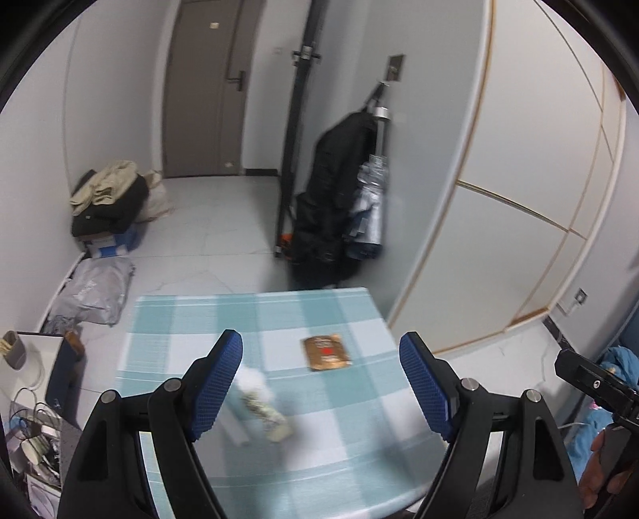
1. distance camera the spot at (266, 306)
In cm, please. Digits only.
41.0
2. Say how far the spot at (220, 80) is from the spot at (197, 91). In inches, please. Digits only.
9.2
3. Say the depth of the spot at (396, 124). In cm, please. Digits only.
43.6
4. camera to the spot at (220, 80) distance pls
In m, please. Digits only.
1.621
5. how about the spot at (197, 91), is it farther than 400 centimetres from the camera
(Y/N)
N
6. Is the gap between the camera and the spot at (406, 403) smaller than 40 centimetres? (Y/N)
Y
